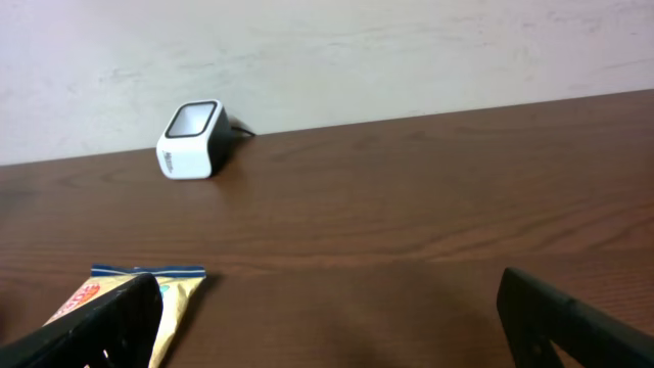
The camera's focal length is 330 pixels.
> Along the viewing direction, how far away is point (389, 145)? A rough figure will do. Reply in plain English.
Estimated at 51 cm.
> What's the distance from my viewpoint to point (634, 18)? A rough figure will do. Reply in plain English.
That's 49 cm.
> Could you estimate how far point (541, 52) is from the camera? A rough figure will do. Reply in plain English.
Around 52 cm.
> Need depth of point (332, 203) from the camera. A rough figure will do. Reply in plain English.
Approximately 40 cm.
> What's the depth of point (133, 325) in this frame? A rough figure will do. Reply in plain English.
It's roughly 8 cm from the lens.
